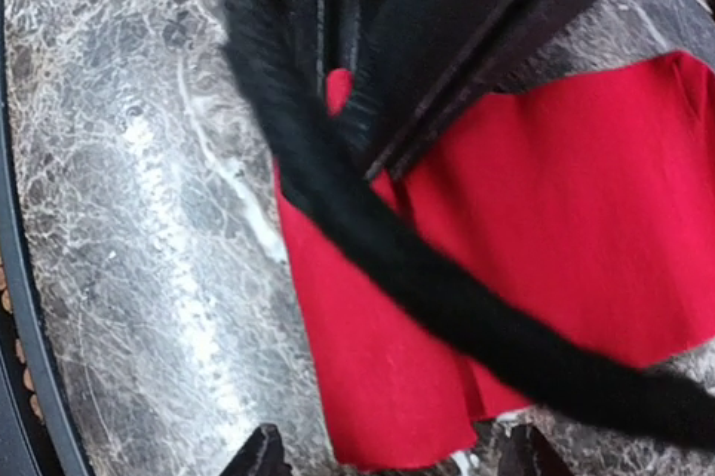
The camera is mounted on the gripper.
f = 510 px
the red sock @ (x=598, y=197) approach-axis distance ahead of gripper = 6.8 centimeters.
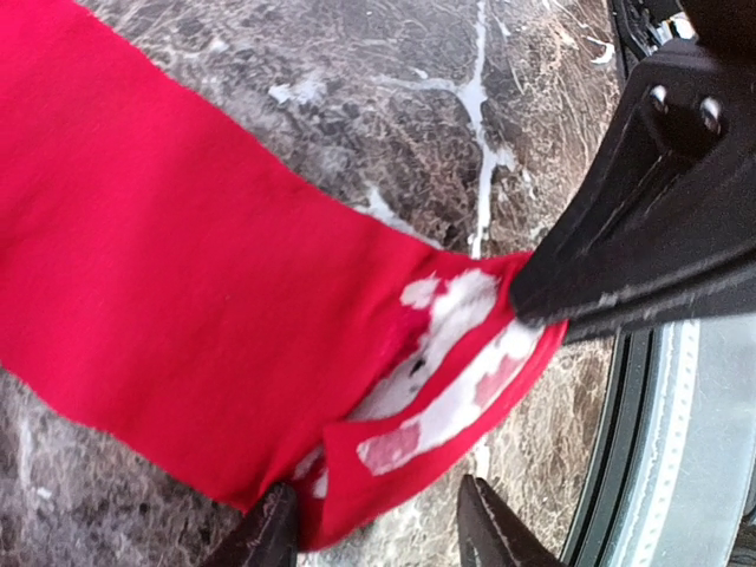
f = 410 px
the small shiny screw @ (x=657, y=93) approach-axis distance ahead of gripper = 2.2 centimeters.
